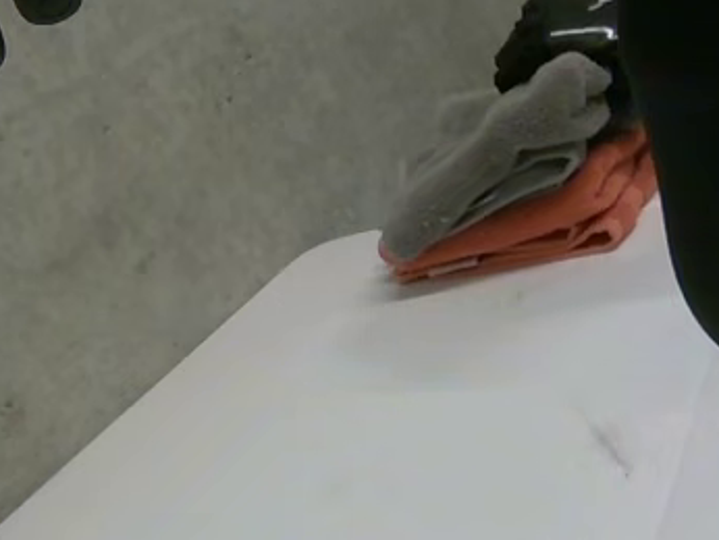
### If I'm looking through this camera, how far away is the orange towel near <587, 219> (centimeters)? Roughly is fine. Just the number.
60

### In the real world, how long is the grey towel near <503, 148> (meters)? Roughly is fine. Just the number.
0.17

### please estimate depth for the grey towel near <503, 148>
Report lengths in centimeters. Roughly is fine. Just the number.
59

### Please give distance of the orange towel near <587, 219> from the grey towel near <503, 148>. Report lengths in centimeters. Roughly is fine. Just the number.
8

